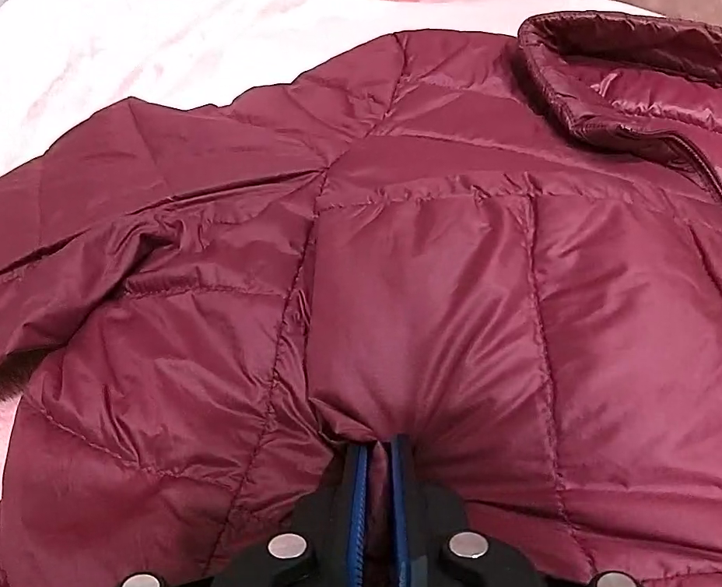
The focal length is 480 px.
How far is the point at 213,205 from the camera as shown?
17.6cm

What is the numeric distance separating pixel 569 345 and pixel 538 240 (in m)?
0.05

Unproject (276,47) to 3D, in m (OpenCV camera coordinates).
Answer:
(-0.066, -0.190, 0.331)

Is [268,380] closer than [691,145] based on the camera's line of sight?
Yes

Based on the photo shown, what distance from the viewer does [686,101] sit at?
0.744ft

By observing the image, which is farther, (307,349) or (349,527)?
(307,349)

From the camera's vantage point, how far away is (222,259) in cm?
15.6

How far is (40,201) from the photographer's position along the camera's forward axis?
0.627ft

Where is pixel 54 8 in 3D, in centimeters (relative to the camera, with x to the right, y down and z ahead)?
(-30.7, -29.2, 34.2)

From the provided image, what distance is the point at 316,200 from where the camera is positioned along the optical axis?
178 millimetres

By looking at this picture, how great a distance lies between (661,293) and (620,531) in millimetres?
83

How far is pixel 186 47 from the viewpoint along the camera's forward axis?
1.101ft

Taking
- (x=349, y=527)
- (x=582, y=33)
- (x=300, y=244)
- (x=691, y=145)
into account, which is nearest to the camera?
(x=349, y=527)

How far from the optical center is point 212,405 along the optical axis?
12.1 cm

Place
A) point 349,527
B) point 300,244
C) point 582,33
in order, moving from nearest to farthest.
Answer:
point 349,527 → point 300,244 → point 582,33

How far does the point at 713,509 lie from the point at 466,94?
0.22m

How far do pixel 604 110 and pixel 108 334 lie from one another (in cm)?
24.5

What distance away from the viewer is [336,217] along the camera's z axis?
0.17 metres

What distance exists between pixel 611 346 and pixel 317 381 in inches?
3.25

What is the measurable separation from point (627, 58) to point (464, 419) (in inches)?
10.43

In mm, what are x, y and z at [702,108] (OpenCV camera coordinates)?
(205, -118, 222)

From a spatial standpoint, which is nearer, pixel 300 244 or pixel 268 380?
pixel 268 380

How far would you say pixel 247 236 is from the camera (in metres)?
0.16
